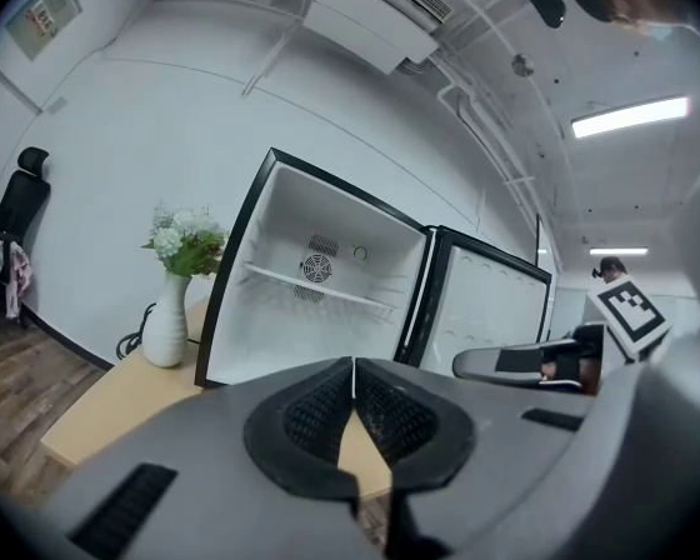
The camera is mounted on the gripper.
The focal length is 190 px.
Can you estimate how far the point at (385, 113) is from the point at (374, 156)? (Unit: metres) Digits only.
0.534

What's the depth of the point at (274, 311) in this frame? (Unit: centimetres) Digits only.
50.1

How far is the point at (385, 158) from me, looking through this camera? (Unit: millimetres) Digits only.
1317

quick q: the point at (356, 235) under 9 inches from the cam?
no

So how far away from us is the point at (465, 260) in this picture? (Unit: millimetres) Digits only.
396

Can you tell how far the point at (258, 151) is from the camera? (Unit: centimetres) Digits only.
91.8

